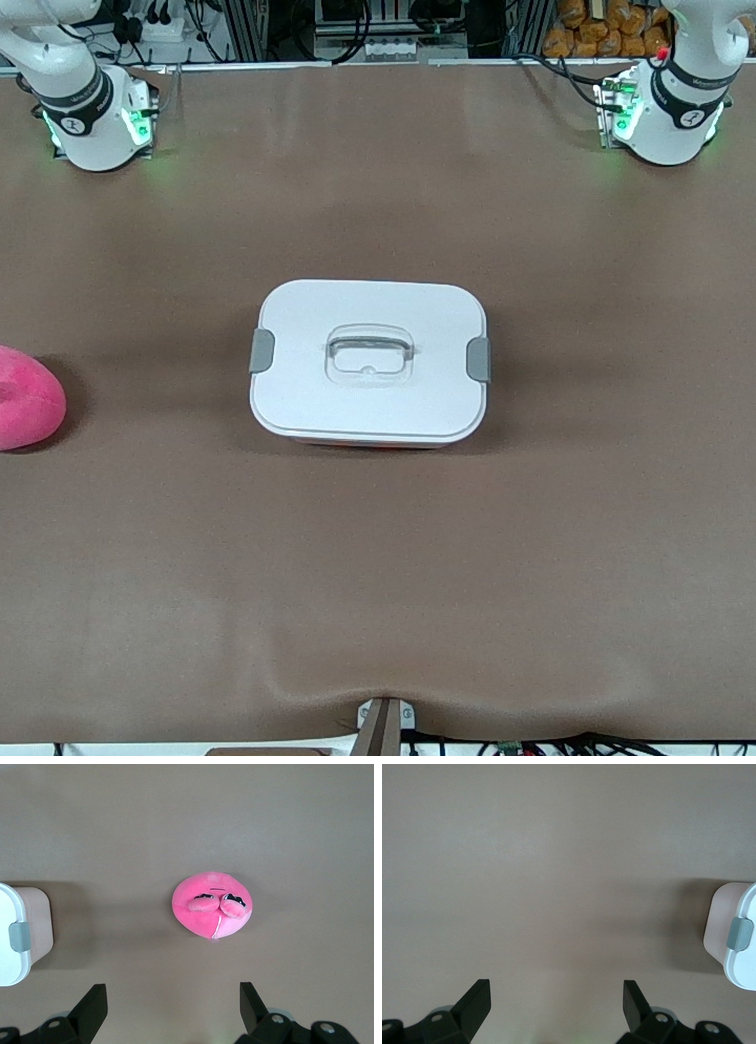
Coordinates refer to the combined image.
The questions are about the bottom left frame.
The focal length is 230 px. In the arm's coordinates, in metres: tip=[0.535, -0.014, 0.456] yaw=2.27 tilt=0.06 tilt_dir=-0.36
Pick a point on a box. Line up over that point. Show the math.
Box: pixel (21, 936)
Spot straight below the gripper: (190, 910)
Offset right in the picture ≈ -0.312 m
Offset up in the picture ≈ -0.032 m
Picture right, in the arm's axes = (cos(yaw), sin(yaw)) = (cos(2.27), sin(2.27)) = (-0.644, 0.765)
Picture up, in the arm's axes = (-sin(yaw), cos(yaw)) = (-0.765, -0.644)
Move = offset right × picture right + offset up × picture up = -0.312 × (-0.644, 0.765) + (-0.032) × (-0.765, -0.644) = (0.225, -0.218) m
Target = tip + move = (0.535, -0.014) + (0.225, -0.218) = (0.760, -0.232) m
Length of the move = √(0.225² + (-0.218)²) = 0.313 m
Already lined up (within 0.02 m)? 0.313 ≥ 0.02, so no
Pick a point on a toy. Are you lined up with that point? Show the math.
Toy: pixel (212, 904)
Spot straight below the gripper: (190, 910)
Offset right in the picture ≈ 0.043 m
Offset up in the picture ≈ 0.020 m
Picture right, in the arm's axes = (cos(yaw), sin(yaw)) = (cos(2.27), sin(2.27)) = (-0.644, 0.765)
Picture up, in the arm's axes = (-sin(yaw), cos(yaw)) = (-0.765, -0.644)
Move = offset right × picture right + offset up × picture up = 0.043 × (-0.644, 0.765) + 0.020 × (-0.765, -0.644) = (-0.043, 0.020) m
Target = tip + move = (0.535, -0.014) + (-0.043, 0.020) = (0.492, 0.006) m
Length of the move = √((-0.043)² + 0.020²) = 0.047 m
Lined up (within 0.02 m)? 0.047 ≥ 0.02, so no
